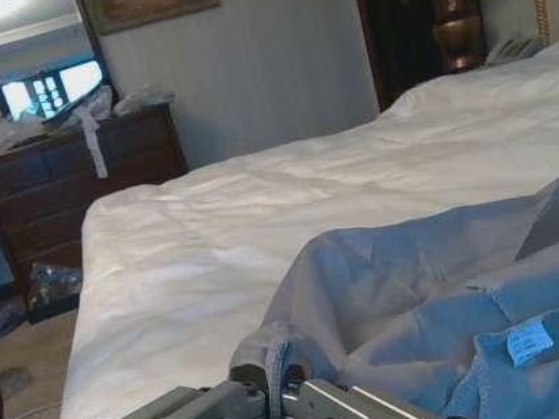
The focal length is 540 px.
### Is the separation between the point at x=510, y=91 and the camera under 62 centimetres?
No.

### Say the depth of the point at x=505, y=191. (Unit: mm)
It's roughly 755 millimetres from the lens.

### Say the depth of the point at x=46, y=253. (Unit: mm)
Roughly 2977 millimetres.

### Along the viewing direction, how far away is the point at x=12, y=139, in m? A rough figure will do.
Somewhere near 2.90 metres.

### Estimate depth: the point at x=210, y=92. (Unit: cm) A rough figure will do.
About 368 centimetres.

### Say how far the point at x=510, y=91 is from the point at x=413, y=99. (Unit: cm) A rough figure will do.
I get 52 centimetres.

